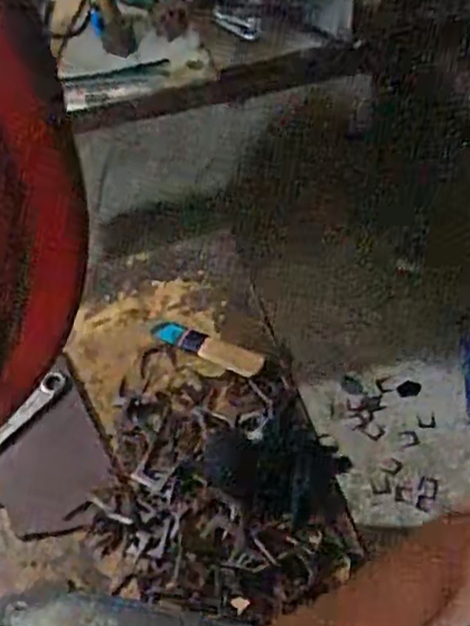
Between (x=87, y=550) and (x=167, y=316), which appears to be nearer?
(x=87, y=550)

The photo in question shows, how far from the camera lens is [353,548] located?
0.558 meters

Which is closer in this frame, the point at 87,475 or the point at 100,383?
the point at 87,475

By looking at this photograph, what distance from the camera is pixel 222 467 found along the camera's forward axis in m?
0.600

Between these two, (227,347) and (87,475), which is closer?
(87,475)

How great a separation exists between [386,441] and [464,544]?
1151mm

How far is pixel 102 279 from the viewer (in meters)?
0.749

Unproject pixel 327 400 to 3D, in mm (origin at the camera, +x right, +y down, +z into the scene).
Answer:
(201, 191, 1548)

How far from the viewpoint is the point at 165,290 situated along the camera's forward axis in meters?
0.748

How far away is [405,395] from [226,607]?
107.2 centimetres

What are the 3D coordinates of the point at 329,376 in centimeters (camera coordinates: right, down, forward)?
(20.9, 14.2, 157.7)

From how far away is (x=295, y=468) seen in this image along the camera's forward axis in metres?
0.595

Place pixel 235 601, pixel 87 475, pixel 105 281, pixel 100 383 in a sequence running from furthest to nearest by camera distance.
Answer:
1. pixel 105 281
2. pixel 100 383
3. pixel 87 475
4. pixel 235 601

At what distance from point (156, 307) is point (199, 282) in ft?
0.177

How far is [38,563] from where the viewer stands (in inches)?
22.84

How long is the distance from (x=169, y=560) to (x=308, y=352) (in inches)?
39.28

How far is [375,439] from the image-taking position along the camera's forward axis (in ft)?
4.884

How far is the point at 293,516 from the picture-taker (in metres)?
0.575

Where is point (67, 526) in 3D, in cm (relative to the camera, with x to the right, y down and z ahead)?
(-14.3, 18.3, 59.5)

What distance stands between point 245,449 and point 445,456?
3.162 ft

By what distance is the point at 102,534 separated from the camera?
58.9 cm

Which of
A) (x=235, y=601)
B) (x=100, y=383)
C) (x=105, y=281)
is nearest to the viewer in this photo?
(x=235, y=601)

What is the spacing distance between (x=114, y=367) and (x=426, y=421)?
0.974 metres
